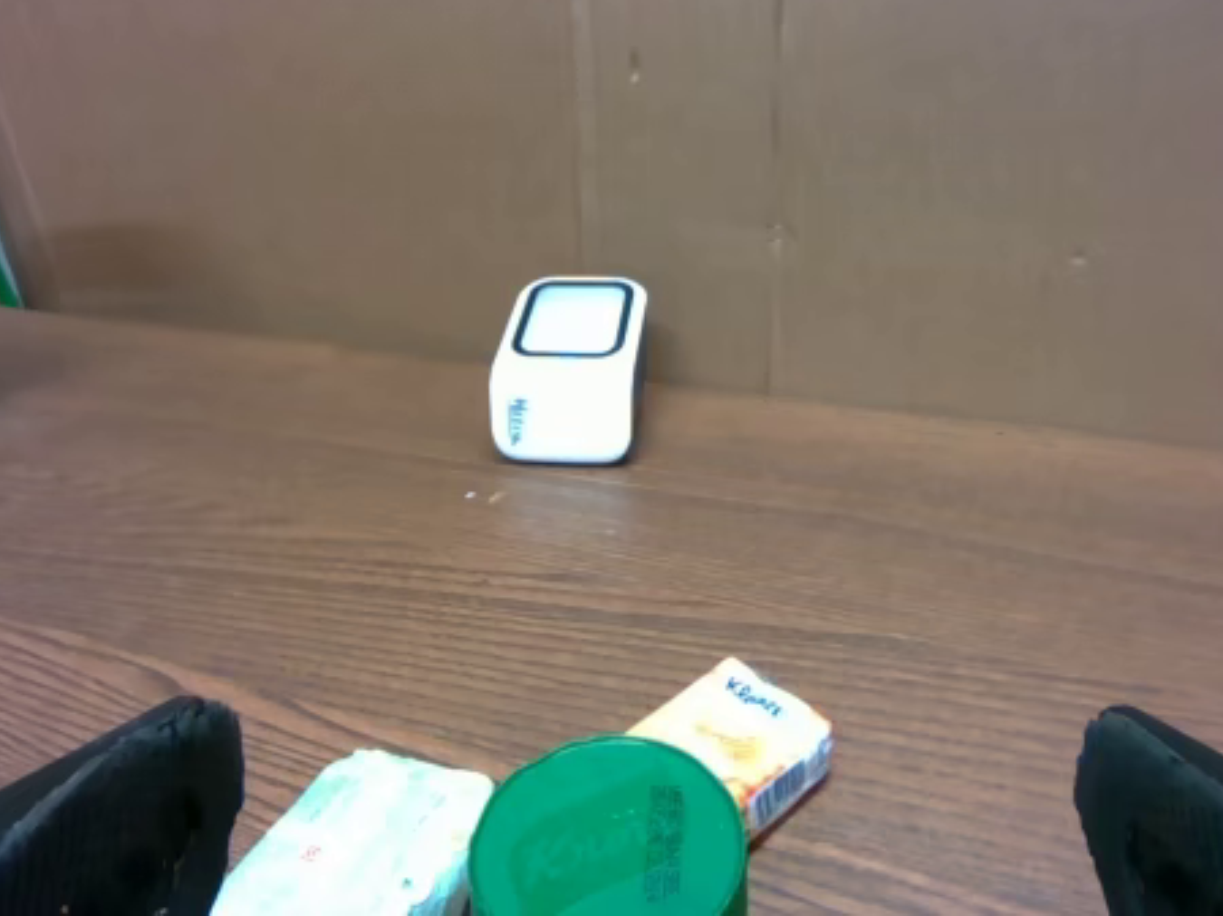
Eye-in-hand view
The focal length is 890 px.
How broad is the scanner (cm)?
around 9.2 centimeters
Estimate depth: the scanner. Report lengths in cm.
around 54.1 centimeters
